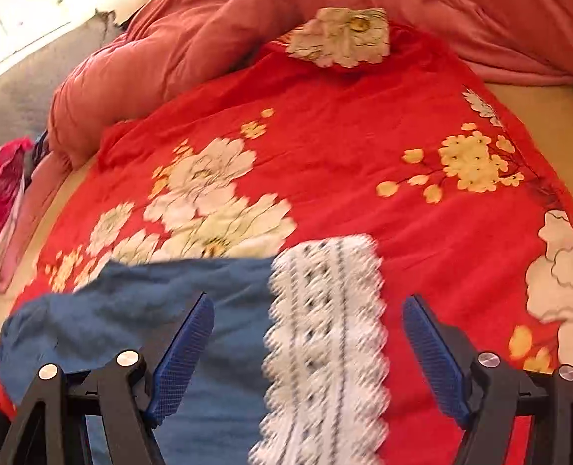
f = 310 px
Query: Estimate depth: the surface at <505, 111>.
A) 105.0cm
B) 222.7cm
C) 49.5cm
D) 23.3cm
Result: D
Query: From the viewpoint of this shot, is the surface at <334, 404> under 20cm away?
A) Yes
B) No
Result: A
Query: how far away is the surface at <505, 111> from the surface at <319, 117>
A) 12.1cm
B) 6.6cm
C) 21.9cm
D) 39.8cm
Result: C
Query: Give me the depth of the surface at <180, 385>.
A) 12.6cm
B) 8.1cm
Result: B
